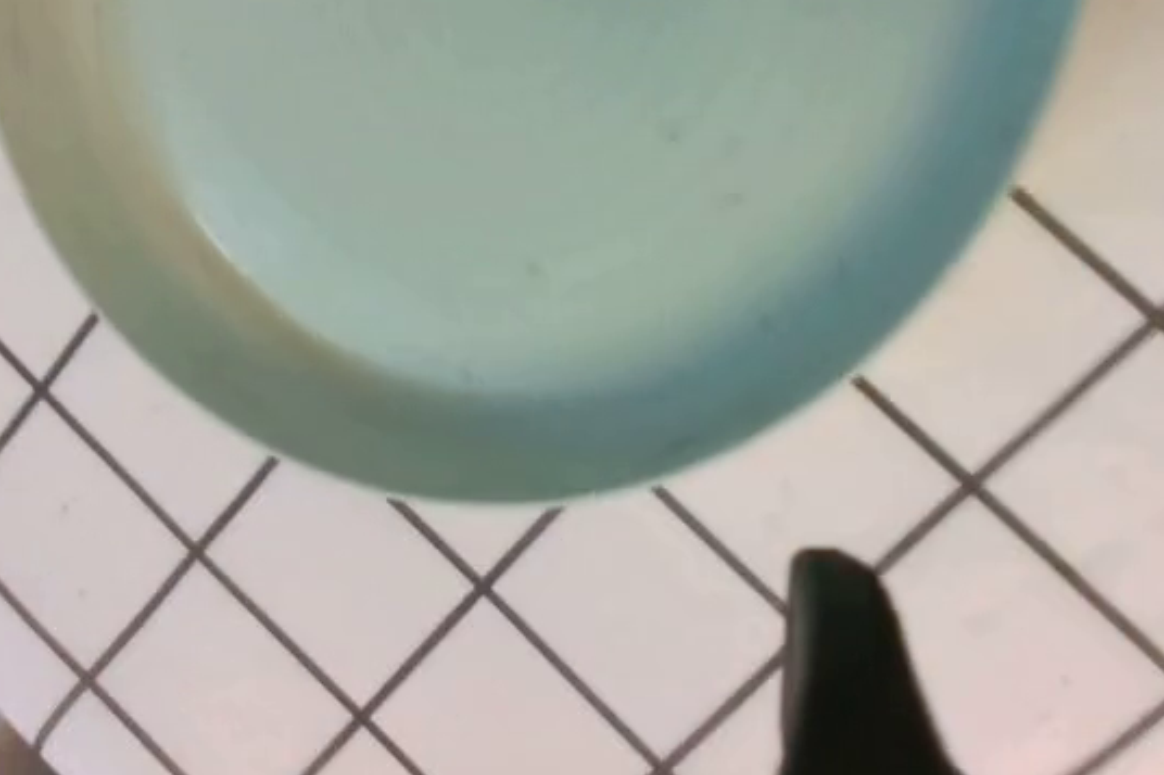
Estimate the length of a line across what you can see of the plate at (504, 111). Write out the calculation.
Actual size ≈ 21.4 cm
Opposite edges: (1, 121), (1034, 121)
Apparent size = 1034 - 1 = 1033 px
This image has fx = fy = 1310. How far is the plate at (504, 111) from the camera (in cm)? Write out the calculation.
Depth = focal length × actual size / apparent size = 1310 × 21.4 / 1033 = 27.1 cm
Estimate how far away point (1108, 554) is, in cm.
26.2
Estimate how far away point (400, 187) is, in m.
0.295
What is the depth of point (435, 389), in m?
0.298
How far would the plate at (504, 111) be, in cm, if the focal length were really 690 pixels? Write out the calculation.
Depth = focal length × actual size / apparent size = 690 × 21.4 / 1033 = 14.3 cm
